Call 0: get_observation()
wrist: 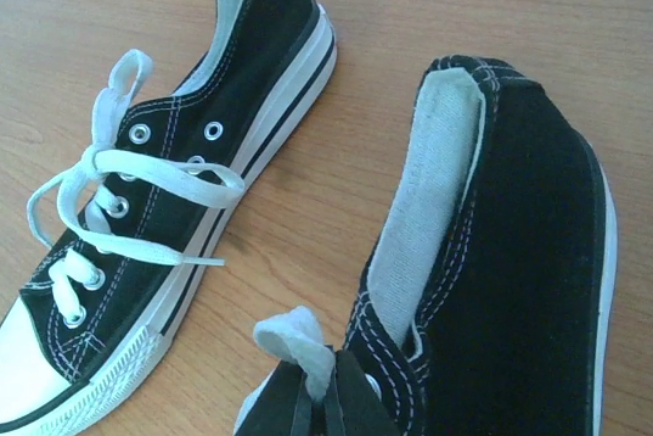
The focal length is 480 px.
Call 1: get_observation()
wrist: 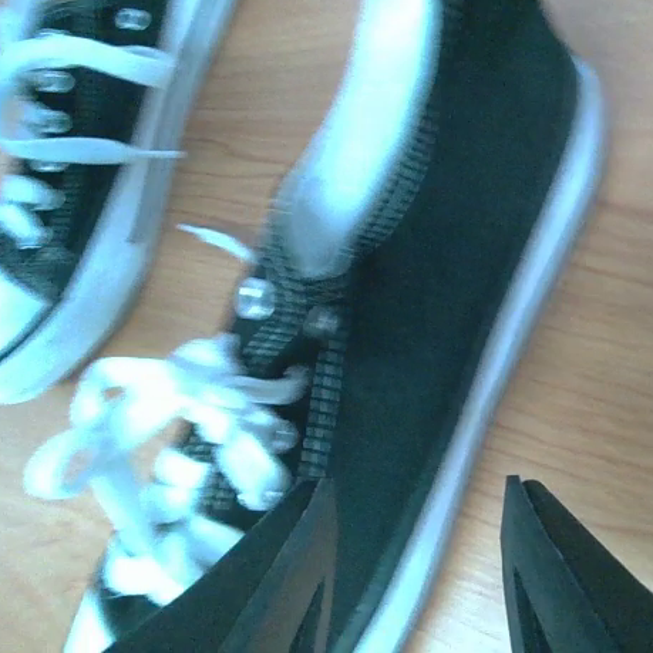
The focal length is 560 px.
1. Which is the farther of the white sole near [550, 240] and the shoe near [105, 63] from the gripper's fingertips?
the shoe
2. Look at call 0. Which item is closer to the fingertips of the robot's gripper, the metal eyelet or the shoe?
the shoe
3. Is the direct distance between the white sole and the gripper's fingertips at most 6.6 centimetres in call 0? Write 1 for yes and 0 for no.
0
